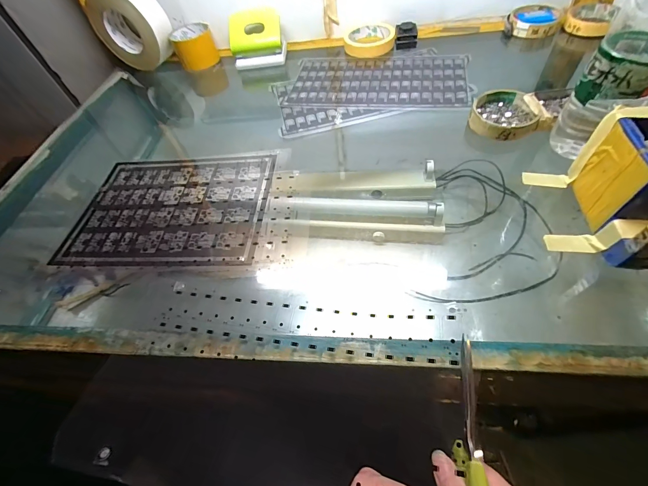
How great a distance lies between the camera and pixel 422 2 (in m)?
0.60

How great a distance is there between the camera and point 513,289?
45.2 centimetres

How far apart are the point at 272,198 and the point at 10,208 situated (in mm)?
408

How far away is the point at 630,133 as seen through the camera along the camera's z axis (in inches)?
10.40

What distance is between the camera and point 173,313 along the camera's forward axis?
30.1cm

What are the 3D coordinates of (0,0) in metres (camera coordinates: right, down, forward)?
(-0.715, -0.536, 0.668)

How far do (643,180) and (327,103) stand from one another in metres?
0.40

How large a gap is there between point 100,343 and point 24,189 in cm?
35.3

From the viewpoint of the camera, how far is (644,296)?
0.42 m

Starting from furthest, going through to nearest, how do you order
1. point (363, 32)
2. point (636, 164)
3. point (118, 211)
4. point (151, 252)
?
point (363, 32), point (118, 211), point (151, 252), point (636, 164)

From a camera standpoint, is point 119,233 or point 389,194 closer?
point 119,233

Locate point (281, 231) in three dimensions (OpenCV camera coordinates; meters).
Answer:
(-0.049, -0.014, 0.346)

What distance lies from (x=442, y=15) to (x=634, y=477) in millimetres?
1194

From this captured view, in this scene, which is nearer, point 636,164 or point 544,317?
point 636,164

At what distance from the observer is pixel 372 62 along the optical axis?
55.5cm

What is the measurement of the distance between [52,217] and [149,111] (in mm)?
369

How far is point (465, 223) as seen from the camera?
0.53 meters

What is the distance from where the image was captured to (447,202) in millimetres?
570

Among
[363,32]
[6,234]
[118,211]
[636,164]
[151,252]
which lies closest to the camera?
[636,164]

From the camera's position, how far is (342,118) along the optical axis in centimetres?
46.5

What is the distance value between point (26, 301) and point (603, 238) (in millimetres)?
843

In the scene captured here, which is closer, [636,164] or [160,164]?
[636,164]

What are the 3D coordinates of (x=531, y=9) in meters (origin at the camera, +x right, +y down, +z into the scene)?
(0.393, -0.441, 0.571)
